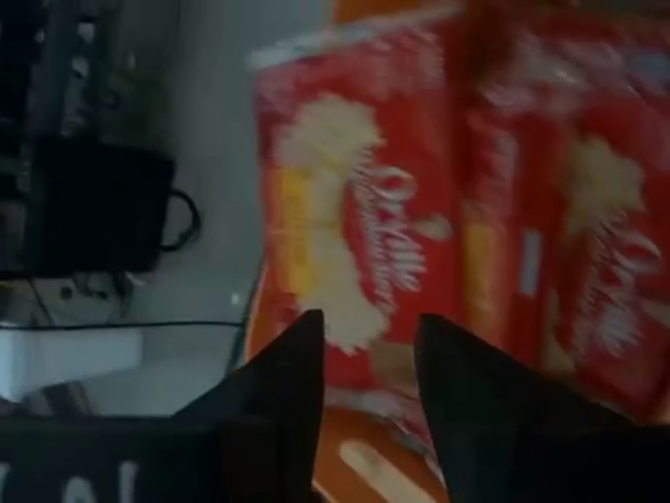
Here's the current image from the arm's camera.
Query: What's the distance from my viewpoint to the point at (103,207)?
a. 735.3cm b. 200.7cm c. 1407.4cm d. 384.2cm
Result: b.
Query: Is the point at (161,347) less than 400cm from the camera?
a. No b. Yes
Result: b.
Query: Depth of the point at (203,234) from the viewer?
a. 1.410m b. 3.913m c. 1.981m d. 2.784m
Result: c.
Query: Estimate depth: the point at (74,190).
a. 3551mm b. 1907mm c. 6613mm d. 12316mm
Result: b.
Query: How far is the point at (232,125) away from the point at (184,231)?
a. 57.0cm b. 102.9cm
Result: a.
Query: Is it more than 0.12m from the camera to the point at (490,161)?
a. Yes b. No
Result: a.
